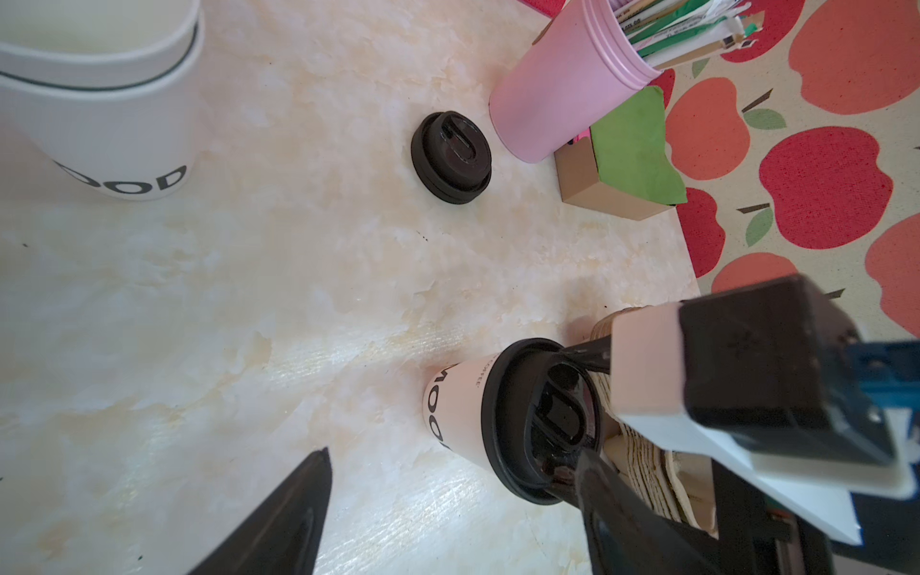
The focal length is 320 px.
### For a straight-on approach to the spare lid, what lateral and vertical repositioning does the gripper need first?
[A] left: 0.003 meters / down: 0.048 meters
[B] left: 0.003 meters / up: 0.048 meters
[B]

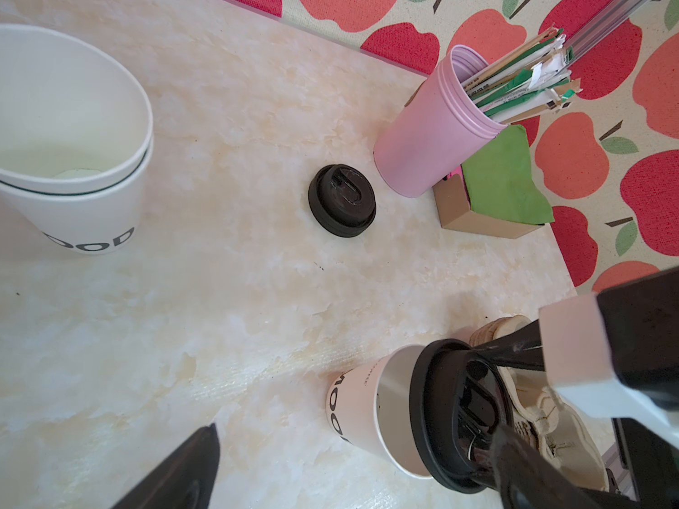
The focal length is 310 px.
### For a straight-on approach to the pink holder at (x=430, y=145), what lateral and vertical repositioning does the gripper need first?
[A] left: 0.095 meters / down: 0.042 meters
[B] right: 0.095 meters / down: 0.042 meters
[C] right: 0.095 meters / up: 0.042 meters
[D] left: 0.095 meters / up: 0.042 meters
[C]

